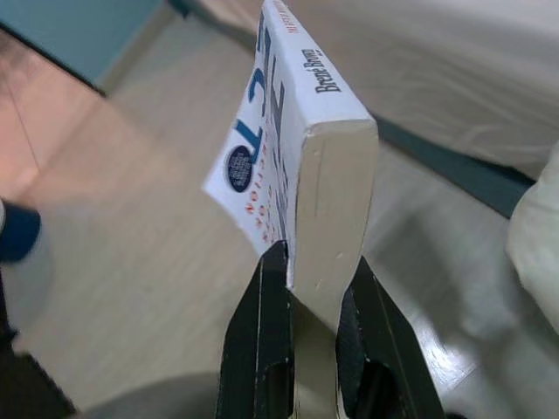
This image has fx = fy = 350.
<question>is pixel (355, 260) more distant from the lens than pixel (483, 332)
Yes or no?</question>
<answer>no</answer>
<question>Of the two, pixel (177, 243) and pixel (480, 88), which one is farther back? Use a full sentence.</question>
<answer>Out of pixel (177, 243) and pixel (480, 88), the one further from the camera is pixel (177, 243).</answer>
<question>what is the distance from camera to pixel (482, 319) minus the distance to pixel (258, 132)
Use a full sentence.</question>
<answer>The distance from the camera to pixel (482, 319) exceeds that to pixel (258, 132) by 36.8 cm.</answer>
